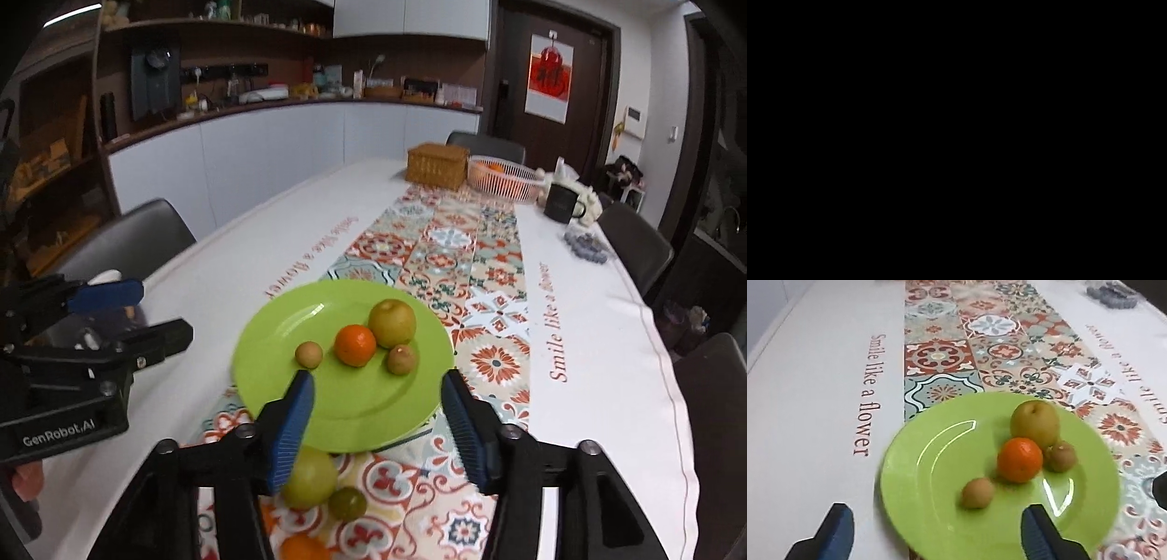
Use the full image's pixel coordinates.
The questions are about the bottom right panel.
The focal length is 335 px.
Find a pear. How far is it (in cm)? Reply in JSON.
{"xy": [1035, 424], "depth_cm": 29.5}
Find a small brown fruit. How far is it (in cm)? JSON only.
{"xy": [978, 493], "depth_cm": 26.9}
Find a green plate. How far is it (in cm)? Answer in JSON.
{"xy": [936, 545], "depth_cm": 24.3}
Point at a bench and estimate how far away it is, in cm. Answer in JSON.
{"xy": [789, 403], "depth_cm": 41.7}
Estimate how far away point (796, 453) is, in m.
0.347
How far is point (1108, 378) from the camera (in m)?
0.424
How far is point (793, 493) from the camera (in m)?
0.306
